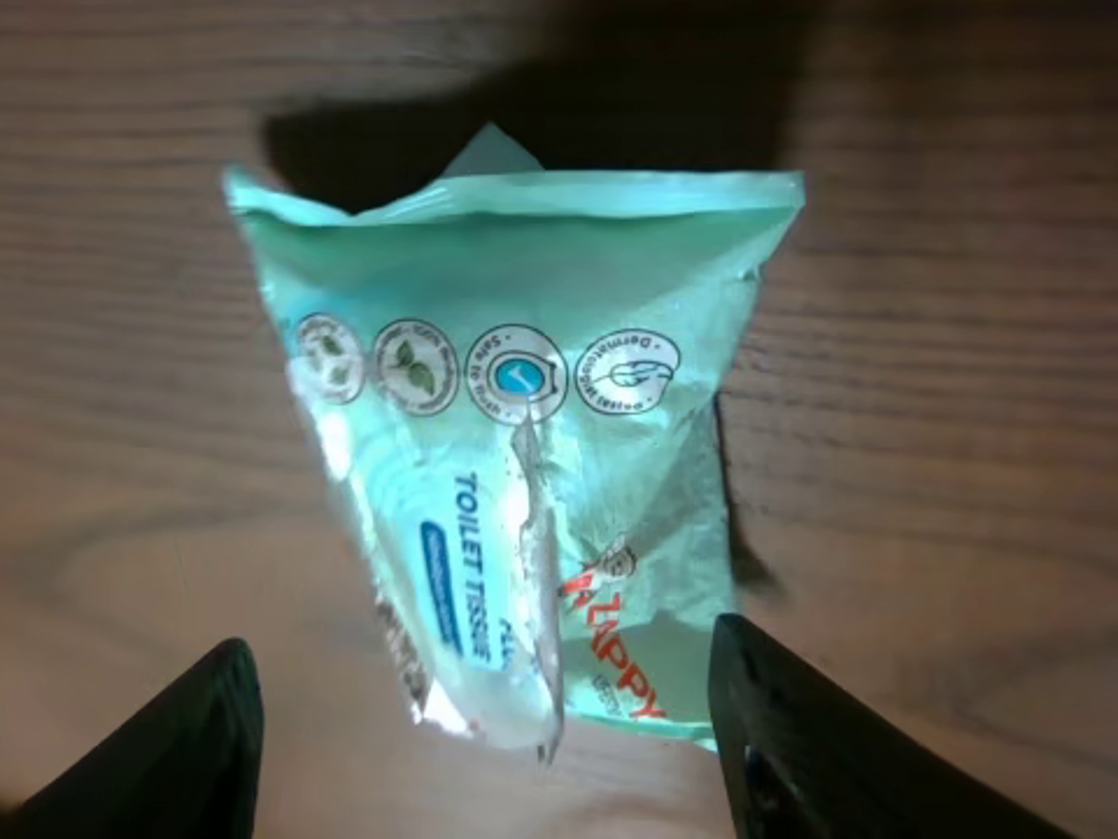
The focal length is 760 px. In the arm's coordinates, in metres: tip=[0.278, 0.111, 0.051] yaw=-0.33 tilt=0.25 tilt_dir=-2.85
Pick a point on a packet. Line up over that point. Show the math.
Packet: pixel (508, 313)
Going straight down, the gripper lands at: (497, 556)
Gap right in the picture ≈ -0.001 m
Gap up in the picture ≈ 0.039 m
Picture right, in the arm's axes = (cos(yaw), sin(yaw)) = (cos(-0.33), sin(-0.33)) = (0.946, -0.324)
Picture up, in the arm's axes = (-sin(yaw), cos(yaw)) = (0.324, 0.946)
Move = gap right · picture right + gap up · picture up = -0.001 · (0.946, -0.324) + 0.039 · (0.324, 0.946) = (0.012, 0.037) m
New position = tip + move = (0.278, 0.111) + (0.012, 0.037) = (0.290, 0.148) m
Distance to move = √(0.012² + 0.037²) = 0.039 m
Lined up before the move (within 0.02 m)? 0.039 ≥ 0.02, so no
